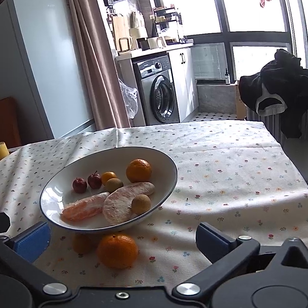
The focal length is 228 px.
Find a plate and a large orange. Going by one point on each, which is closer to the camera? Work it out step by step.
Plate: at (169, 182), depth ≈ 30.4 cm
Large orange: at (117, 250), depth ≈ 22.0 cm
Compare the depths: 22.0 < 30.4
Closer to the camera: large orange
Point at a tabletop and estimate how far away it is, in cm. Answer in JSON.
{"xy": [237, 188], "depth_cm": 29.7}
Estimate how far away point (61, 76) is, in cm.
112.3
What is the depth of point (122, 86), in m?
1.487
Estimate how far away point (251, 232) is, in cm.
22.7
